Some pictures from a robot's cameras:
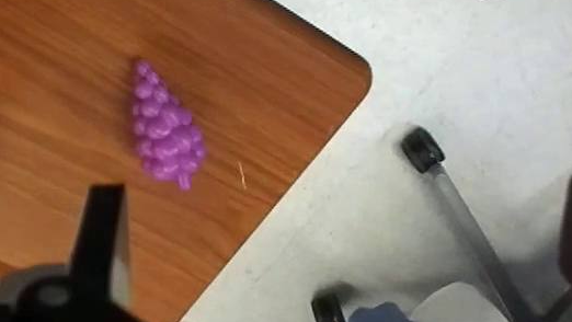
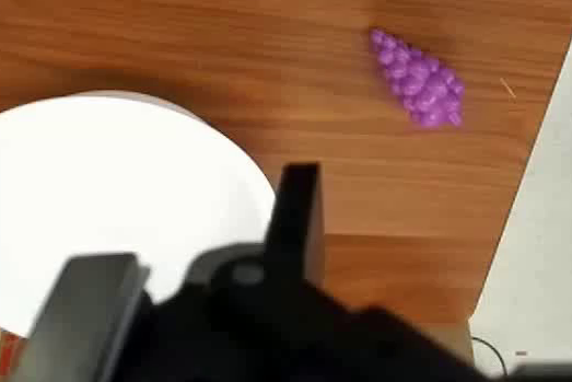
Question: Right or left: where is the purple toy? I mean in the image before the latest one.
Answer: left

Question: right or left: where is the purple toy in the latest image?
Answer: right

